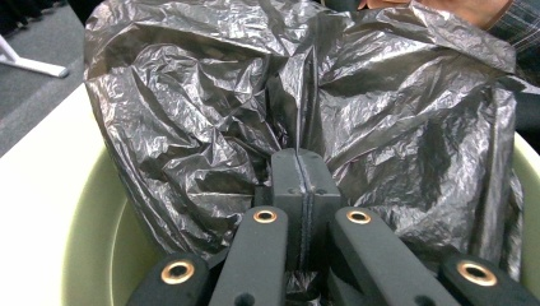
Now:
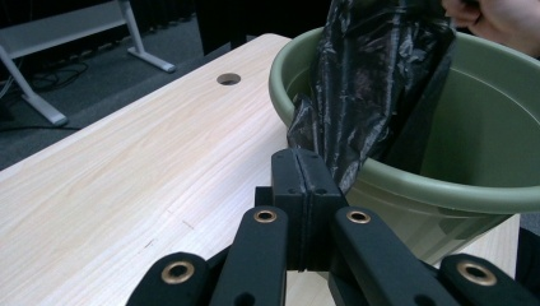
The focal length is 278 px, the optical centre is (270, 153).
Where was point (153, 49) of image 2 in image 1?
[31, 50]
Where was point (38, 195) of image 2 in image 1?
out of view
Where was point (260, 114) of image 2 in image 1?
hidden
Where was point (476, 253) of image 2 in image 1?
hidden
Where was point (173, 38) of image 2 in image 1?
[54, 32]
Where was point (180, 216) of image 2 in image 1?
out of view
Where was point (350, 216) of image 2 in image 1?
on the gripper
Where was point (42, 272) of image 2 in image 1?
out of view
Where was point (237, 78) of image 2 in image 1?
hidden
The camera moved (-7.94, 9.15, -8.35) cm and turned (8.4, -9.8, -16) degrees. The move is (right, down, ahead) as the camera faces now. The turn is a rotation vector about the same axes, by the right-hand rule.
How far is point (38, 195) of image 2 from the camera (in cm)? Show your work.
Same point in image 1: out of view, so can't triangulate
Depth by eye ≈ 35.9 cm
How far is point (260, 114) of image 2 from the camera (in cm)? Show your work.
Same point in image 1: hidden, so can't triangulate
Depth by eye ≈ 49.0 cm
